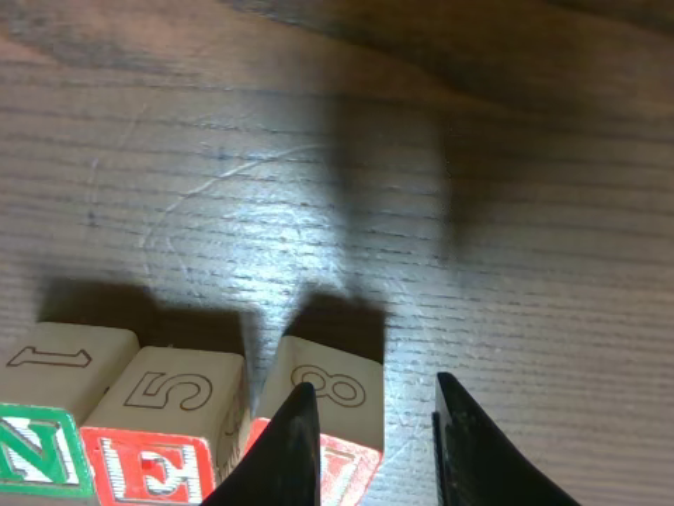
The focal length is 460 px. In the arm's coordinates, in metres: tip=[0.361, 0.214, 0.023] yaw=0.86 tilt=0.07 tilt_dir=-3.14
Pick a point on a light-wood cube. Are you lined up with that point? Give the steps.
Light-wood cube: pixel (344, 374)
Going straight down, the gripper lands at: (368, 336)
Gap right in the picture ≈ -0.005 m
Gap up in the picture ≈ -0.006 m
Picture right, in the arm's axes = (cos(yaw), sin(yaw)) = (cos(0.86), sin(0.86)) = (0.652, 0.758)
Picture up, in the arm's axes = (-sin(yaw), cos(yaw)) = (-0.758, 0.652)
Move = gap right × picture right + gap up × picture up = -0.005 × (0.652, 0.758) + (-0.006) × (-0.758, 0.652) = (0.001, -0.008) m
Target = tip + move = (0.361, 0.214) + (0.001, -0.008) = (0.362, 0.206) m
Distance to move = √(0.001² + (-0.008)²) = 0.008 m
Lined up (within 0.02 m)? 0.008 < 0.02, so yes
